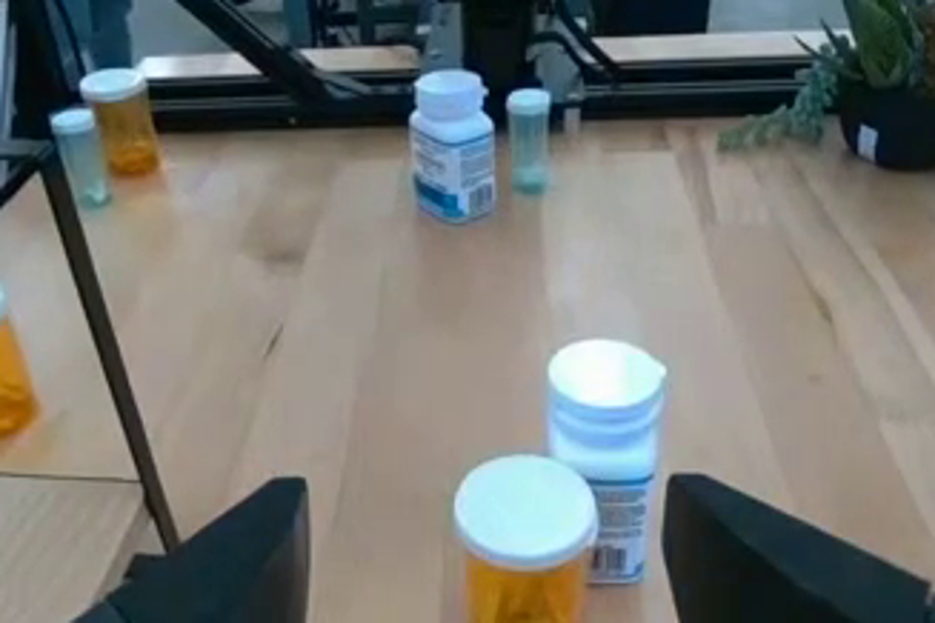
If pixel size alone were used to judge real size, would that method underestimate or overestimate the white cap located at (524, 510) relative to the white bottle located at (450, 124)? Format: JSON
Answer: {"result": "overestimate"}
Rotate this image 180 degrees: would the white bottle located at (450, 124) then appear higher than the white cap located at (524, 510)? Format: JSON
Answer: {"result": "no"}
